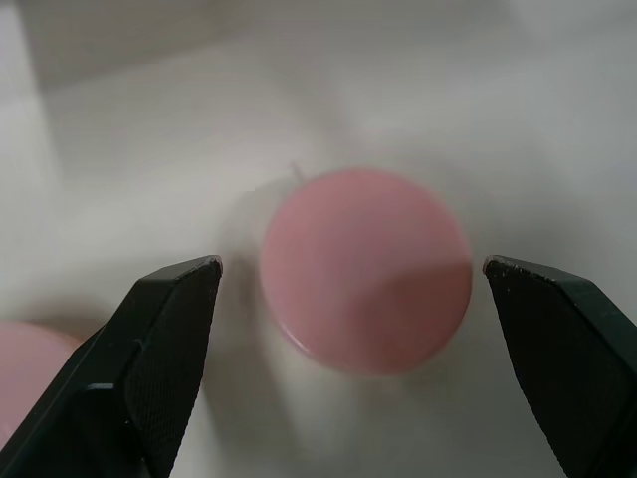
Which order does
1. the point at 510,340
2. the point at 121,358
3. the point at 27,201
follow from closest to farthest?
the point at 121,358, the point at 510,340, the point at 27,201

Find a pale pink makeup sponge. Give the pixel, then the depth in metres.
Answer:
[365, 267], 0.097 metres

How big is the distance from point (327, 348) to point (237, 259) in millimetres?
38

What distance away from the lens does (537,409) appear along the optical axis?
0.247 feet

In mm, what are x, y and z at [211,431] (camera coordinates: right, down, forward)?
(-27, 49, 97)

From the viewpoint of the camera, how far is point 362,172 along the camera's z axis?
4.27 inches

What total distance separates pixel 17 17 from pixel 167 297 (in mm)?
151

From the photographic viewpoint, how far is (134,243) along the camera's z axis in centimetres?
11.6

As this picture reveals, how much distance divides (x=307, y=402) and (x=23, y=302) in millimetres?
84

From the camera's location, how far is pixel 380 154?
0.422 feet

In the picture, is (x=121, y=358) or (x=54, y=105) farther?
(x=54, y=105)

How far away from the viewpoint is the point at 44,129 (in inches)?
5.24

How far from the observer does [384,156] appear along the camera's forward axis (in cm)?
12.8

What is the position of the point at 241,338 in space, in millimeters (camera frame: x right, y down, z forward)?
(-21, 27, 104)

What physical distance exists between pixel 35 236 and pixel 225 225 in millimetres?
58

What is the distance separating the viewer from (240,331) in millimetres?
105

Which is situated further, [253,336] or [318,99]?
[318,99]

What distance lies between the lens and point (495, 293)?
93mm
